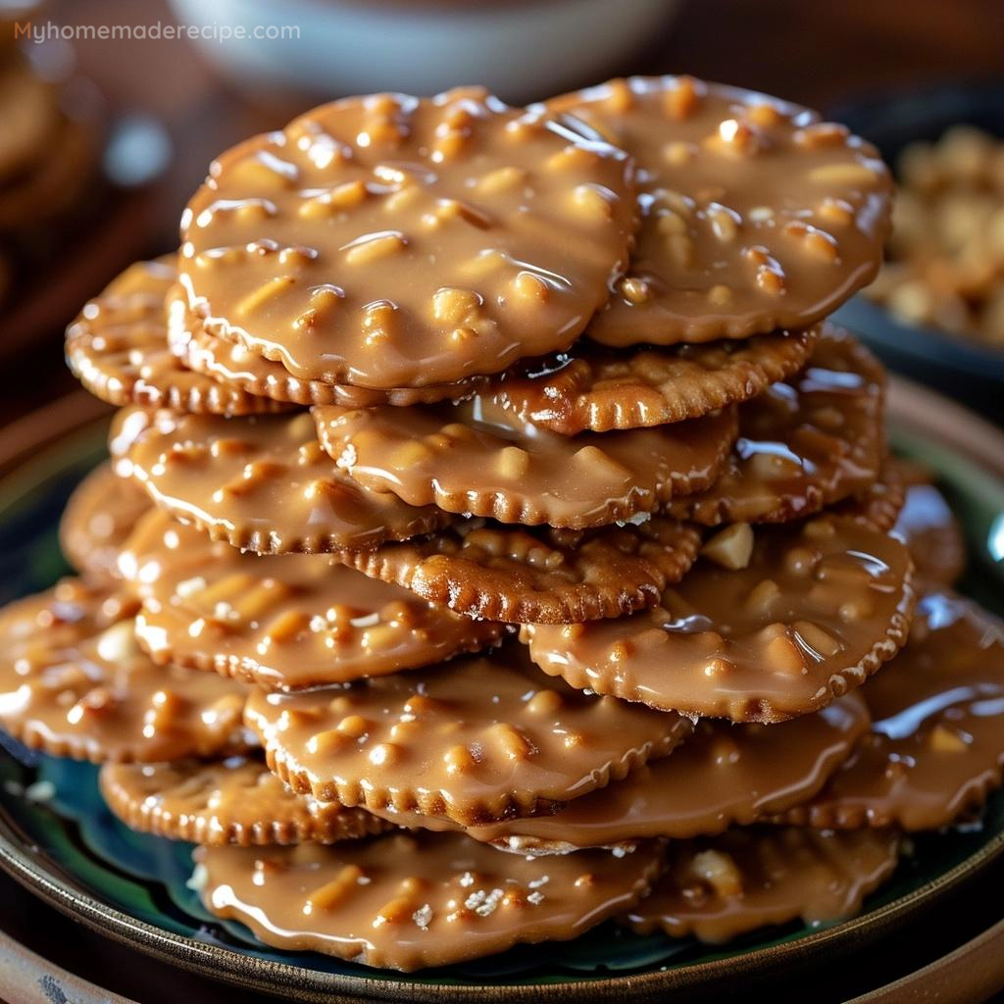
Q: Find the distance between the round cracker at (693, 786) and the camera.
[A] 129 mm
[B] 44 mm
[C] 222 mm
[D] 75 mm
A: C
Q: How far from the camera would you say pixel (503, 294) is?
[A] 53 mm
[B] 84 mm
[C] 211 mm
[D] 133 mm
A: C
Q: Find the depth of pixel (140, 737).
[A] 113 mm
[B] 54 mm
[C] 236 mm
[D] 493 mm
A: C
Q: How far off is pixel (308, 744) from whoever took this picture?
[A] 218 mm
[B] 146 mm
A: A
